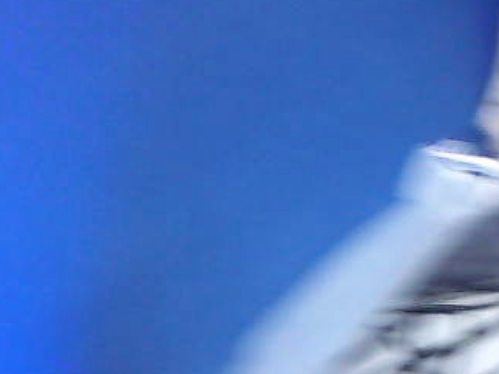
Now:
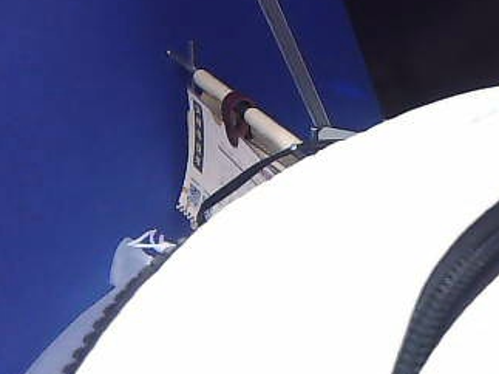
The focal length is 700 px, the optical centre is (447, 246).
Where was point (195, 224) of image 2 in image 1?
[493, 142]
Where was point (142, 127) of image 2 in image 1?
[454, 22]
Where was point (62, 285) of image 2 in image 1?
[353, 188]
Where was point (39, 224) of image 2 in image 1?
[339, 118]
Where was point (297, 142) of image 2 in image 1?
out of view
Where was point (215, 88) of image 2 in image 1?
out of view
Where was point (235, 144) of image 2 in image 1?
out of view
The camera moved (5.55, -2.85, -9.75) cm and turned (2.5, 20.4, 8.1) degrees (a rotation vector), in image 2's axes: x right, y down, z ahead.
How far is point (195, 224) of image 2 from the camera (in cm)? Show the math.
Same point in image 1: (493, 142)
Lens distortion: small
Without the rotation = (493, 142) rotated by (-2.5, -20.4, -8.1) degrees = (225, 182)
Disparity in y = 182 - 224 = -42 px
Pixels from centre = 182 - 246 = -64 px
Depth = (focal length · move down - pixels from centre · move ahead) / disparity = (700 · (-2.85) - (-64) · (-9.75)) / (-42) = (-1995 - 624) / (-42) = -2619 / (-42) = 62.4 cm
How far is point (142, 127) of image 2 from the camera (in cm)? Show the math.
Same point in image 1: (454, 22)
Lens distortion: small
Without the rotation = (454, 22) rotated by (-2.5, -20.4, -8.1) degrees = (165, 61)
Disparity in y = 61 - 127 = -66 px
Pixels from centre = 61 - 246 = -185 px
Depth = (focal length · move down - pixels from centre · move ahead) / disparity = (700 · (-2.85) - (-185) · (-9.75)) / (-66) = (-1995 - 1803.75) / (-66) = -3798.75 / (-66) = 57.6 cm
